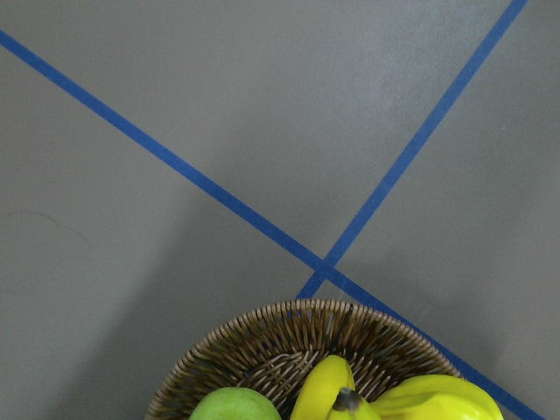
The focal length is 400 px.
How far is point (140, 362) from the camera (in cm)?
30.8
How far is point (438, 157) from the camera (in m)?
0.311
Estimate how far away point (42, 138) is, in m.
0.324
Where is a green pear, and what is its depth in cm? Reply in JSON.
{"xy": [230, 402], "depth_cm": 25.5}
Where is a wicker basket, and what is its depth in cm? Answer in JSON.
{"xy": [265, 350], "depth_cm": 29.3}
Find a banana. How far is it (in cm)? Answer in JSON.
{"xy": [331, 374], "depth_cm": 26.2}
